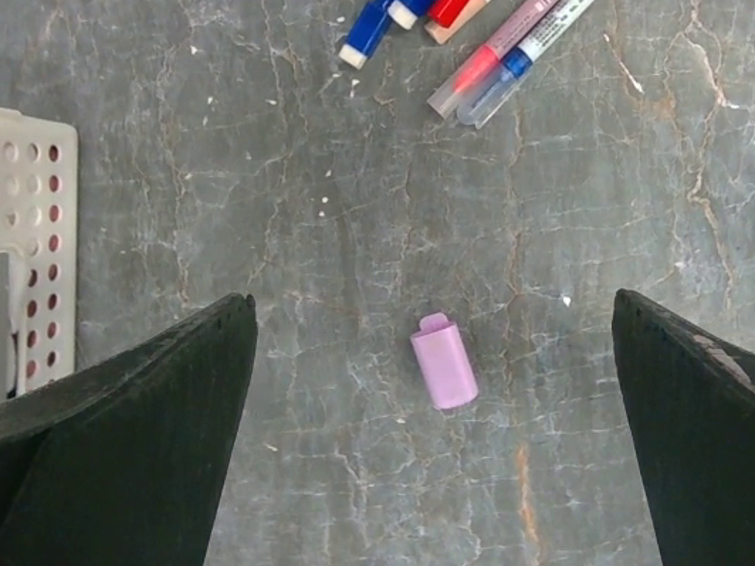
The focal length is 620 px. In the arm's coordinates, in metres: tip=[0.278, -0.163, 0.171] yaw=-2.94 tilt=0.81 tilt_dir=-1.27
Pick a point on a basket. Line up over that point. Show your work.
Basket: at (14, 170)
Where the gripper would land: (466, 242)
Error right in the picture ≈ -0.196 m
Error up in the picture ≈ 0.036 m
Picture right, in the arm's axes = (cos(yaw), sin(yaw)) = (cos(-2.94), sin(-2.94)) = (-0.980, -0.200)
Picture up, in the arm's axes = (-sin(yaw), cos(yaw)) = (0.200, -0.980)
Move = error right × picture right + error up × picture up = -0.196 × (-0.980, -0.200) + 0.036 × (0.200, -0.980) = (0.199, 0.004) m
New position = tip + move = (0.278, -0.163) + (0.199, 0.004) = (0.477, -0.159) m
Length of the move = √(0.199² + 0.004²) = 0.199 m
Lined up before the move (within 0.02 m)? 0.199 ≥ 0.02, so no
